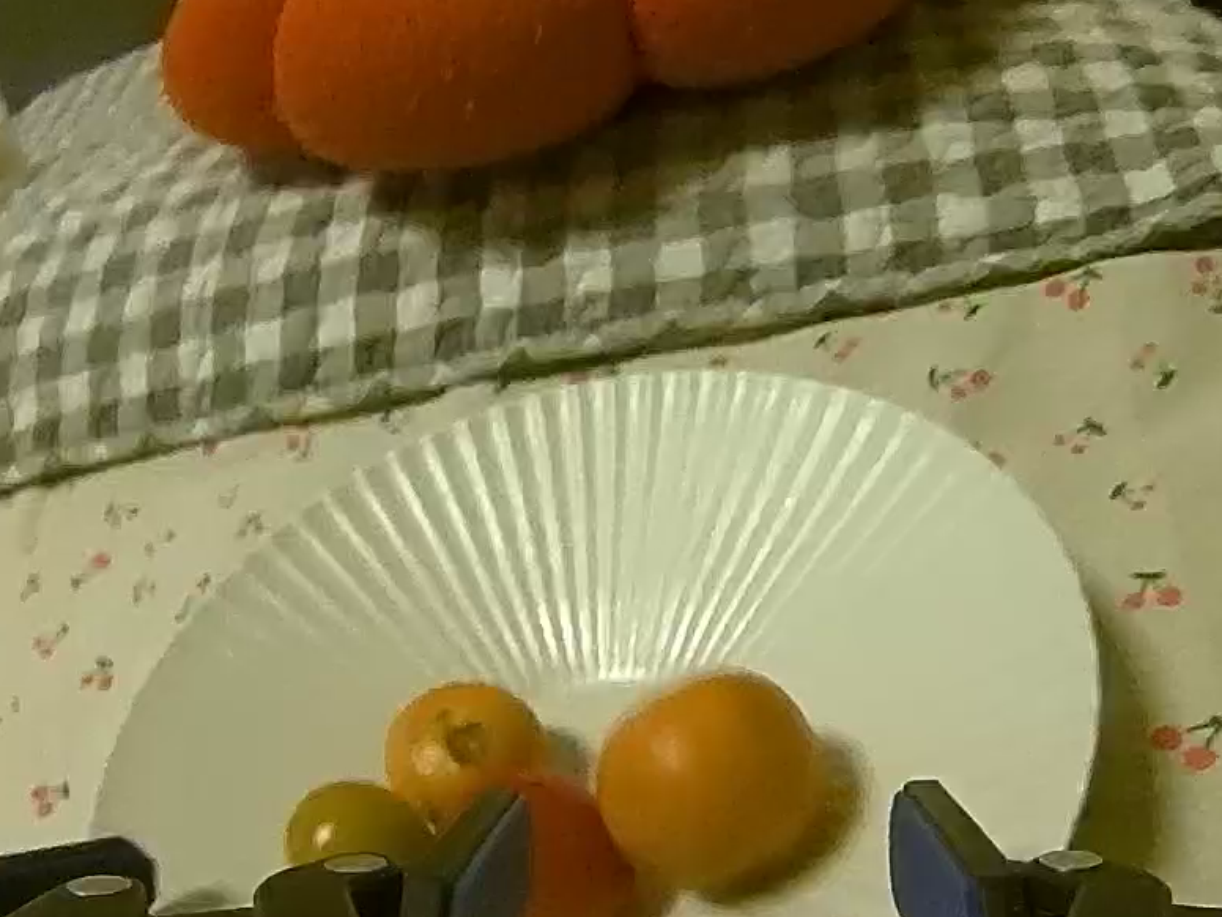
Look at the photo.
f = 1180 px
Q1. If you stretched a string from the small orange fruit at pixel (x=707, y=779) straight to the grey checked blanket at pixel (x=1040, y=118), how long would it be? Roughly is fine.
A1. 27 cm

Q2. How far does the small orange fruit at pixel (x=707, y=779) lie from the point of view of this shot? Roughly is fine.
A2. 21 cm

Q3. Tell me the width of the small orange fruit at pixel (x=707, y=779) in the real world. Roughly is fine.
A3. 4 cm

